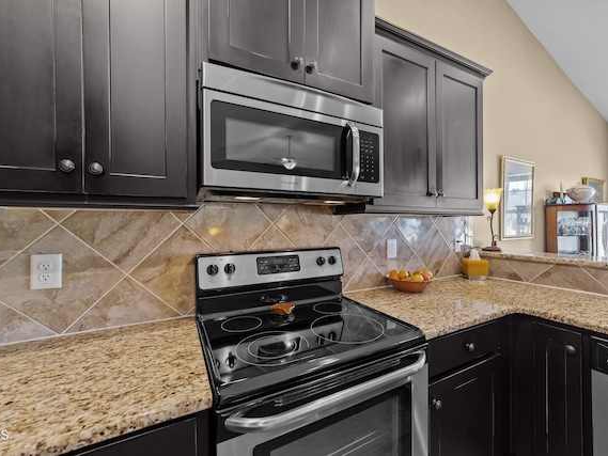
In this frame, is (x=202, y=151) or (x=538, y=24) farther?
(x=538, y=24)

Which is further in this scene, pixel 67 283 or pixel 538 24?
pixel 538 24

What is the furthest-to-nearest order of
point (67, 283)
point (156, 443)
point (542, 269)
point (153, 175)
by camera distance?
1. point (542, 269)
2. point (67, 283)
3. point (153, 175)
4. point (156, 443)

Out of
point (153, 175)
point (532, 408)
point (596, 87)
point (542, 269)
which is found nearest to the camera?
point (153, 175)

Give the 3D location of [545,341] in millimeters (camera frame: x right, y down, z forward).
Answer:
(1065, 499, 1384)

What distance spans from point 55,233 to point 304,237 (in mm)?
1018

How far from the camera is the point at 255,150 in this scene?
3.67 feet

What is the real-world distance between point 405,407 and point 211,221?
1.07 m

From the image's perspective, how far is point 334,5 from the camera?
4.30 feet

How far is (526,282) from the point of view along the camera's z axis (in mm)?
2029

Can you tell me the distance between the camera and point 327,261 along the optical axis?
169 cm

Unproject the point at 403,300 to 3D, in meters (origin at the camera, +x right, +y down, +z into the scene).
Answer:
(0.51, 0.37, 1.64)

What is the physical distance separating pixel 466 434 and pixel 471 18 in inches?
115

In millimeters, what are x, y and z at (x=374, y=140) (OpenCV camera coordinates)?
(304, -375, 1372)

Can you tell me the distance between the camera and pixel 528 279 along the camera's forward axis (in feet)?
6.63

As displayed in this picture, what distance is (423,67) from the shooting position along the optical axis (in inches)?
66.8

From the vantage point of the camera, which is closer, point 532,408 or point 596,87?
point 532,408

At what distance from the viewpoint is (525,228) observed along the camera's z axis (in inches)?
119

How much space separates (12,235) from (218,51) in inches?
36.4

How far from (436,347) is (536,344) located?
0.56m

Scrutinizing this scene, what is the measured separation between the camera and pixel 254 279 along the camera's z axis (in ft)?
4.86

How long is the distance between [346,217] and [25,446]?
1488 millimetres

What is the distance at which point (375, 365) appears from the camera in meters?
1.04
